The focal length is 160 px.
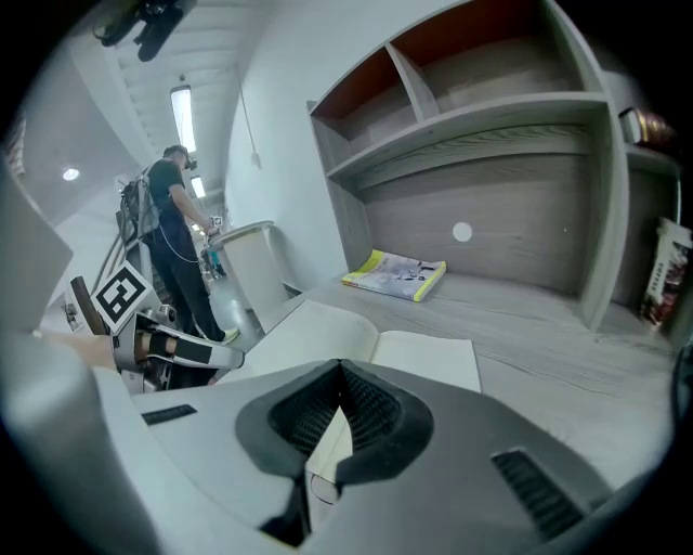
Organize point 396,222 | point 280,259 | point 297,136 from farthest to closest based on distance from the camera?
1. point 280,259
2. point 297,136
3. point 396,222

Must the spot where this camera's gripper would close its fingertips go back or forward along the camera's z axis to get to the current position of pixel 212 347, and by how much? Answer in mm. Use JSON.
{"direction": "forward", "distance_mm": 32}

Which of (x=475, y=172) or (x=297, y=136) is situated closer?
(x=475, y=172)

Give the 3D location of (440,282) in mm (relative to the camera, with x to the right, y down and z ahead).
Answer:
(242, 5, 375)

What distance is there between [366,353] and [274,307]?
105.4 cm

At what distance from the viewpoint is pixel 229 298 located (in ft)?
6.79

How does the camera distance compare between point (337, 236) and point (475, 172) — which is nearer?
point (475, 172)

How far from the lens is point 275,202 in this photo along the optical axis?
1.09 metres

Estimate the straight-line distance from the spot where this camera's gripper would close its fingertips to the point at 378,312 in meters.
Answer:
0.24

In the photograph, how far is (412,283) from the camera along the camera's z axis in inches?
14.73

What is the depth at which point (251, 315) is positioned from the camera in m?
1.43

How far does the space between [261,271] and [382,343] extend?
1.00m

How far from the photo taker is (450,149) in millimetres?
258

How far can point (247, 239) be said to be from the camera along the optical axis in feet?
2.98

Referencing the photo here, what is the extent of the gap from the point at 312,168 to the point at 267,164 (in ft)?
1.93

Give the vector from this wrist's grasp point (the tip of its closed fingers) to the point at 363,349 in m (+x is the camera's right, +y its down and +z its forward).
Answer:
(0.039, 0.058, 0.143)

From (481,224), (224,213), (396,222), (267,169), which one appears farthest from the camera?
(224,213)

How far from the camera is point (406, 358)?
8.53 inches

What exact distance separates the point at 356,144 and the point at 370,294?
1.557 feet

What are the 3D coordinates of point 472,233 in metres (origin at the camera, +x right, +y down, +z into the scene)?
(0.313, -0.113, 0.328)

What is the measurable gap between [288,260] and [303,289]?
28.3 cm

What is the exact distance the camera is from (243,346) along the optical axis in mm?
1024

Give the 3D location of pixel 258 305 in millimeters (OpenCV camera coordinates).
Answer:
(-603, 176, 1077)

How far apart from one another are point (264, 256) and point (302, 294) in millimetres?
686

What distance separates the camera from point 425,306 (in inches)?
12.18

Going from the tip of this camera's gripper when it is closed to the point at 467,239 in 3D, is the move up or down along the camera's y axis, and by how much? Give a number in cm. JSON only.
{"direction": "up", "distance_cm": 15.5}

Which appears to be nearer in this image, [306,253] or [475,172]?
[475,172]
